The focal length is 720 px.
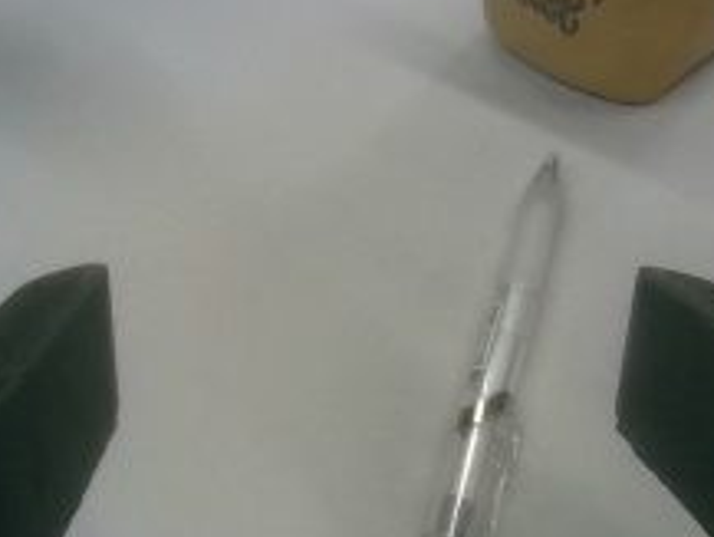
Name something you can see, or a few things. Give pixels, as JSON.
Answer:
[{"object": "clear pen", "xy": [495, 393]}]

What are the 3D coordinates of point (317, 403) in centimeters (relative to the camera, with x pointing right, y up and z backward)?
(-1.1, -3.6, -18.9)

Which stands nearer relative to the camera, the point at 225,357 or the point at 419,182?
the point at 225,357

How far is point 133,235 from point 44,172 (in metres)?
0.060

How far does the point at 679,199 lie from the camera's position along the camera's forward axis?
0.693 feet

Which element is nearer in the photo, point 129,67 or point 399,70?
point 399,70

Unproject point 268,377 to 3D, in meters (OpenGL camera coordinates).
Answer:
(-0.025, -0.030, -0.197)

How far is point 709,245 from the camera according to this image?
0.655 ft

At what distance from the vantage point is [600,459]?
0.169 m

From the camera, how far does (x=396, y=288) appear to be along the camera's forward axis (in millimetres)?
208

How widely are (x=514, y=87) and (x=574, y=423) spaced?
0.127 meters

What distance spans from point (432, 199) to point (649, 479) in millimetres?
102

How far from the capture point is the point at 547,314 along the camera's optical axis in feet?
0.640

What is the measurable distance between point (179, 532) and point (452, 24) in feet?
0.687

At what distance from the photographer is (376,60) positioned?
10.90 inches

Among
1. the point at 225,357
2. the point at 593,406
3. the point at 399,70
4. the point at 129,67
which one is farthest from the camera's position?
the point at 129,67

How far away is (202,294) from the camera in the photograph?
0.719 ft

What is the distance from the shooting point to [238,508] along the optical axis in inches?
6.89
